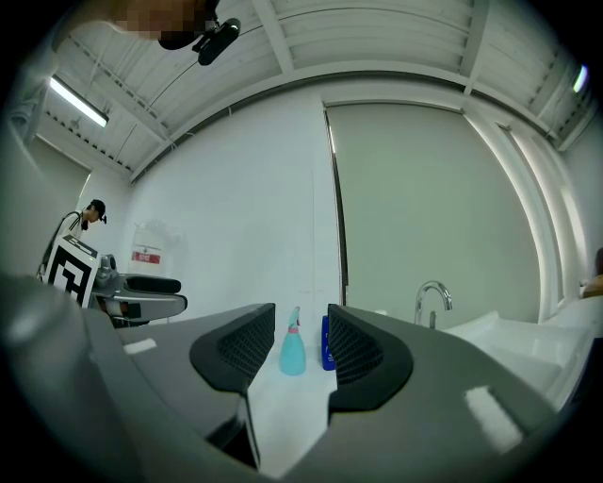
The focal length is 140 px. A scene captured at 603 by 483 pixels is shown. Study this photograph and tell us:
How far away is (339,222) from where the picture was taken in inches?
26.78

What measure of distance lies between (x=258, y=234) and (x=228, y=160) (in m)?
0.649

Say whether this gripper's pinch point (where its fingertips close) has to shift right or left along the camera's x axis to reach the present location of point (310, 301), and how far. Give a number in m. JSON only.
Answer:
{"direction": "right", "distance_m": 0.037}

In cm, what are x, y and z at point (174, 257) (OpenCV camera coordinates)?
(-82.8, 12.1, 74.1)

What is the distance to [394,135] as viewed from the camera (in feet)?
2.508

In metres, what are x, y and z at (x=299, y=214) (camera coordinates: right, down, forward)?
(-0.012, -0.102, 0.597)

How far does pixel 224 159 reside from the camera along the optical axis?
868 millimetres

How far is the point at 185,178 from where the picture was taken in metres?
0.976

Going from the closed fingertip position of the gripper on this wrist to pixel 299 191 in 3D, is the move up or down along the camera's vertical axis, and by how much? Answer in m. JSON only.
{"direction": "up", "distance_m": 0.270}

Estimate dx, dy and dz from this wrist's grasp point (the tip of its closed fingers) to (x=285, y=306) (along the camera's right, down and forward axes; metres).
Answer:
(-0.054, 0.202, 0.399)

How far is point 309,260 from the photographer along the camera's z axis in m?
0.533

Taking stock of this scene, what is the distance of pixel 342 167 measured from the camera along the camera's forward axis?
780mm

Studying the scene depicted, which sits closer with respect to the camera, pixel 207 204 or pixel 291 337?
pixel 291 337

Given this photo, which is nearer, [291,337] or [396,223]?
[291,337]

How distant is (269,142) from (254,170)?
229 mm

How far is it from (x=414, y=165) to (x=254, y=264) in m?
1.041

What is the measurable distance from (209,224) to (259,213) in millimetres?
333

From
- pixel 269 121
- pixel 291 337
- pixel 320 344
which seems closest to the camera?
pixel 291 337

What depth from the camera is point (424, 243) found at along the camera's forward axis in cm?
56.1

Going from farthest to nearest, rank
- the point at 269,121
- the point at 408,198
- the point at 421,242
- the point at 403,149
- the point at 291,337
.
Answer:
1. the point at 269,121
2. the point at 403,149
3. the point at 408,198
4. the point at 421,242
5. the point at 291,337

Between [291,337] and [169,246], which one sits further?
[169,246]

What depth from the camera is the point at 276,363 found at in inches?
14.10

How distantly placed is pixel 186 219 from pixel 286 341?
963mm

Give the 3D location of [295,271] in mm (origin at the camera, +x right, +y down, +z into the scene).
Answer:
(-26, 125, 536)

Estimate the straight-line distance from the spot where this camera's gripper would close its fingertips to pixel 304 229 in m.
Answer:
0.475

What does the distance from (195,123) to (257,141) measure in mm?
1166

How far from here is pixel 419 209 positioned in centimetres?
60.6
